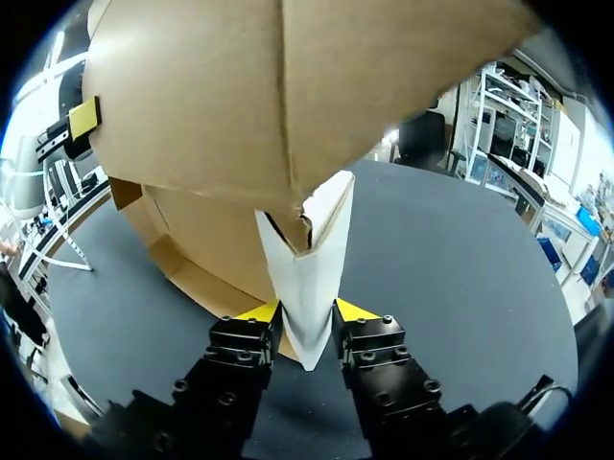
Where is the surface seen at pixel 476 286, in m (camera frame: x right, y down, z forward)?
(0.200, 0.066, 0.173)

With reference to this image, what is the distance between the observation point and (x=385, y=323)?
0.261 feet

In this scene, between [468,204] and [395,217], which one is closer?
[395,217]

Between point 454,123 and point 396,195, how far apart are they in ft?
9.90

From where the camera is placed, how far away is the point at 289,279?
0.08 meters

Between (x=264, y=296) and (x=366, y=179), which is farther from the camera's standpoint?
(x=366, y=179)

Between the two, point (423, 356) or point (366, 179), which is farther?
point (366, 179)

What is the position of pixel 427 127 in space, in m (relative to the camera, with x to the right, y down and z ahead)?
(1.047, -0.910, 1.396)

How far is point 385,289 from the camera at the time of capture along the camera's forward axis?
0.608ft

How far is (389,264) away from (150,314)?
0.27 meters

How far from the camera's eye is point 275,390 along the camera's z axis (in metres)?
0.11

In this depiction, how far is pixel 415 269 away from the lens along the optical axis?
8.01 inches

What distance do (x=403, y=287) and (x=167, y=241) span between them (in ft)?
0.89

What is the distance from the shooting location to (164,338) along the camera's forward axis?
13.5 cm

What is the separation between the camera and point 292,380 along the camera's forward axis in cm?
12.0

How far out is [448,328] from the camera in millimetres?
141

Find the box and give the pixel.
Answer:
(193, 106)

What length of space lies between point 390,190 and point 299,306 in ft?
1.11
